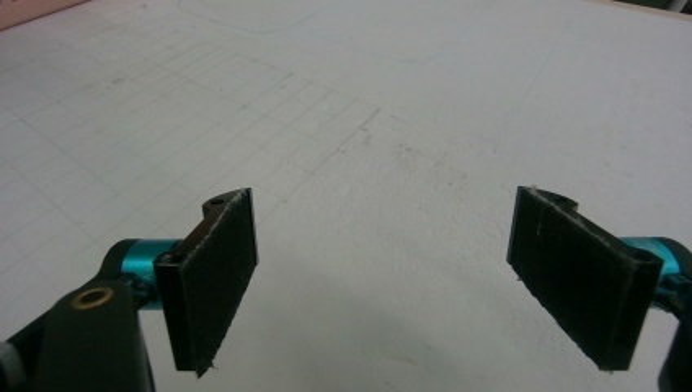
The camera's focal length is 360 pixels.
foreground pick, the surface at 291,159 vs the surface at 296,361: surface at 296,361
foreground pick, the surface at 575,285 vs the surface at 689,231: surface at 575,285
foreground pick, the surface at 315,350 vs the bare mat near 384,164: surface at 315,350
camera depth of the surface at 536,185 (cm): 18.9
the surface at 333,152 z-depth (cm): 20.9
